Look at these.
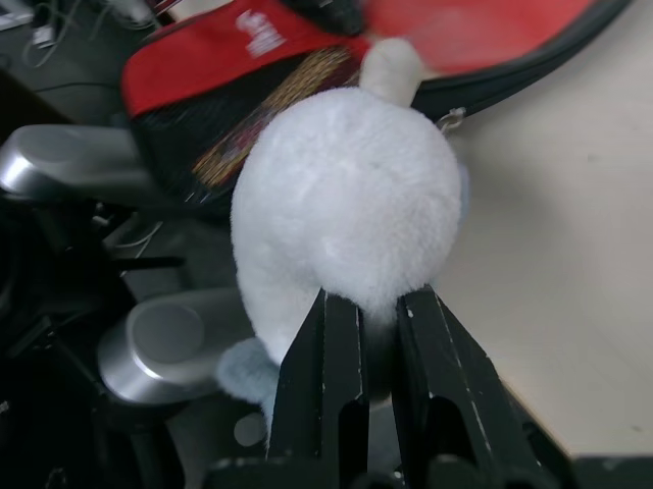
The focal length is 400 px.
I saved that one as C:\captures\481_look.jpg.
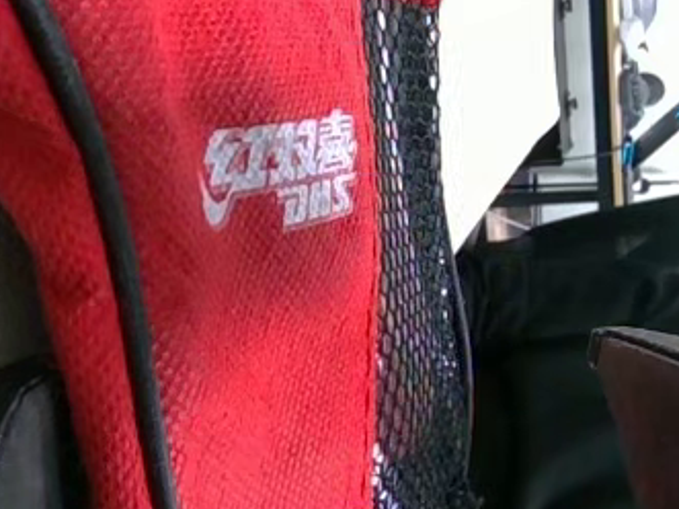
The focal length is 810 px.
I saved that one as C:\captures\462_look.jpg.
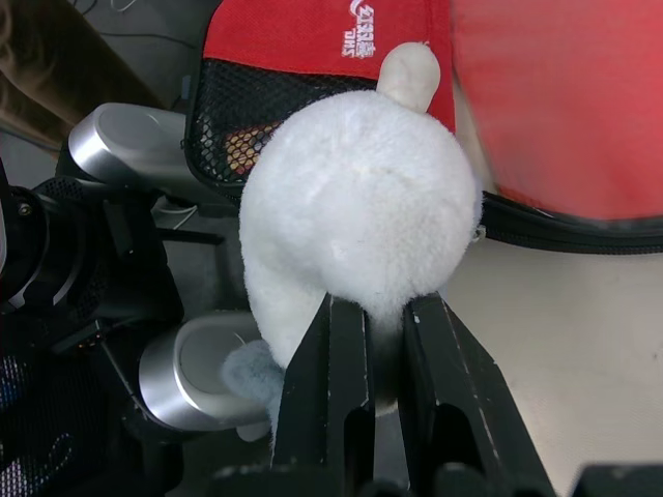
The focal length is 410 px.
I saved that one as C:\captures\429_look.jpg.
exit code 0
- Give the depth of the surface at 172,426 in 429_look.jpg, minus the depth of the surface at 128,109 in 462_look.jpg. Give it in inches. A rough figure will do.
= 7
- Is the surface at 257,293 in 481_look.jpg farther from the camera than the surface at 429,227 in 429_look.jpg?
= Yes
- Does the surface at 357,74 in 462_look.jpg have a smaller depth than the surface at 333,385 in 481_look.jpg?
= No
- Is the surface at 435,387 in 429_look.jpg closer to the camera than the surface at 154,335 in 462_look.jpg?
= Yes
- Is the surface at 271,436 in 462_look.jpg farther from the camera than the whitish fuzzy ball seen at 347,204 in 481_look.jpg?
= Yes
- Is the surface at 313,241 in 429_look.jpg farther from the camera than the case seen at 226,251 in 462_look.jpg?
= No
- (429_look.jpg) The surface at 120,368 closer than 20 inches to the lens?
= Yes
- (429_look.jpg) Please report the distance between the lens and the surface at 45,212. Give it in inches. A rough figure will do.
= 9
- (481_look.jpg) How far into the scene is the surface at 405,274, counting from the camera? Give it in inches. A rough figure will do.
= 3
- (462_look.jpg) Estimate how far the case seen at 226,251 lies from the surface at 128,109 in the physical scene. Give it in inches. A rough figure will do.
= 1
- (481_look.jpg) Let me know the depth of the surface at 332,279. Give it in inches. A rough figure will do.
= 3
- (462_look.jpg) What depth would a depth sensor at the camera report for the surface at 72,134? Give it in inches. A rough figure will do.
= 3
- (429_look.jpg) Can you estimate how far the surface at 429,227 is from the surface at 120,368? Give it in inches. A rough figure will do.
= 10
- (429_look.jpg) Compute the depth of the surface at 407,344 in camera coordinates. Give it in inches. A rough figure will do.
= 3
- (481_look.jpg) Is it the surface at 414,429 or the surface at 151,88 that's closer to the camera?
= surface at 414,429
